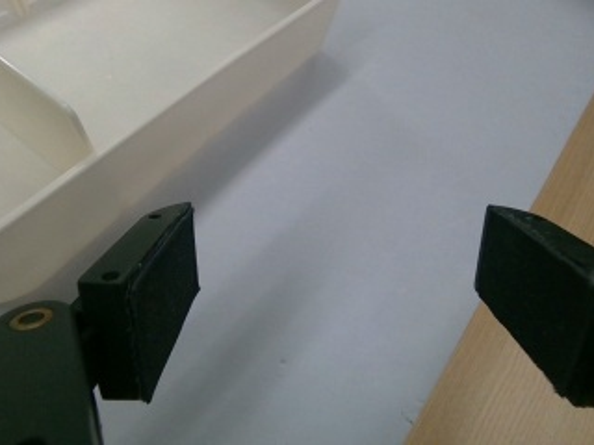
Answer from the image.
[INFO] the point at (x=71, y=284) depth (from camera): 15.2 centimetres
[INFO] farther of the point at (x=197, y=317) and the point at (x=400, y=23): The point at (x=400, y=23)
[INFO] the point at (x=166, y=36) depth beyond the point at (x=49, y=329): 15.8 centimetres
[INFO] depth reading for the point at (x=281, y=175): 19.3 centimetres
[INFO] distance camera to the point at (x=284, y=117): 21.1 centimetres
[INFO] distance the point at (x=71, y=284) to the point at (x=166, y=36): 14.5 centimetres
